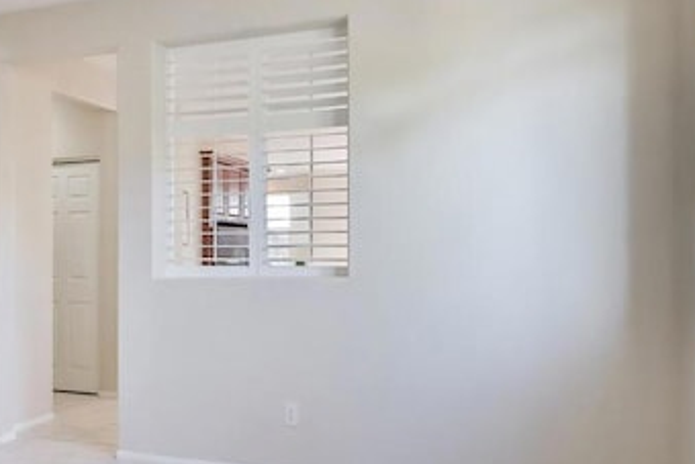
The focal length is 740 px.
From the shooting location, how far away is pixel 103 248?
240 inches

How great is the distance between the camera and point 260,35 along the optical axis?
4.11 meters

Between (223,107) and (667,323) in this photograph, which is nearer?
(667,323)

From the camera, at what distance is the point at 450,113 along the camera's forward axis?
3.72m

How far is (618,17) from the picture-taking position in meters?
3.57

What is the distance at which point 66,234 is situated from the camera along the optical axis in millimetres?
6198

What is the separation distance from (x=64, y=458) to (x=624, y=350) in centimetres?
303

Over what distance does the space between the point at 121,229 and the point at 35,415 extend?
1.68 meters

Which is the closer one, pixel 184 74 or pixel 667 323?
pixel 667 323

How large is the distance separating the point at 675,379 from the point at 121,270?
2.86 metres

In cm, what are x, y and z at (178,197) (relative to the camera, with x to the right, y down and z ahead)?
(-99, -21, 427)

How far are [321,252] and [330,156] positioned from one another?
0.51 m

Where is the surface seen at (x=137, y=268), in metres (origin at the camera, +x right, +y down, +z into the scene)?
(-1.21, 0.21, 4.14)

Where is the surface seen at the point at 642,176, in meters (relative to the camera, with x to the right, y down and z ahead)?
(1.27, -0.23, 3.50)

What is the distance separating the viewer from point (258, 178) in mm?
4057

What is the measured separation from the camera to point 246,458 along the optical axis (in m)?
3.93

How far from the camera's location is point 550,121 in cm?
361

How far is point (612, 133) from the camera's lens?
3.54m

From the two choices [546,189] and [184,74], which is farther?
[184,74]

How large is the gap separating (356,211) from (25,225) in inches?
94.6

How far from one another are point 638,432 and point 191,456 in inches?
88.5
